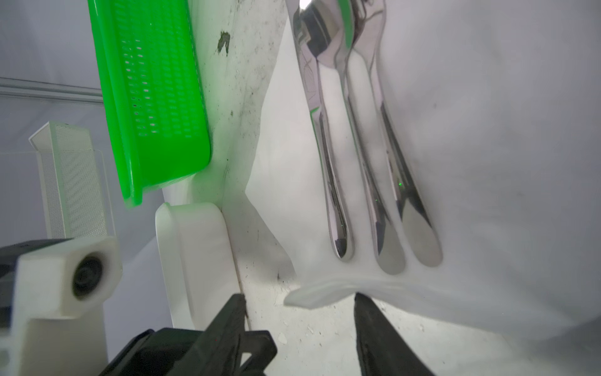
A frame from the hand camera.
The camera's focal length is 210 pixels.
estimated depth of the utensils @ (365, 170) - 12.6 cm
estimated depth of the napkin @ (504, 163) - 8.3 cm
estimated depth of point (110, 115) - 38.9 cm
estimated depth of point (533, 344) - 8.3 cm
estimated depth of point (546, 180) - 7.5 cm
estimated depth of point (71, 351) - 10.9 cm
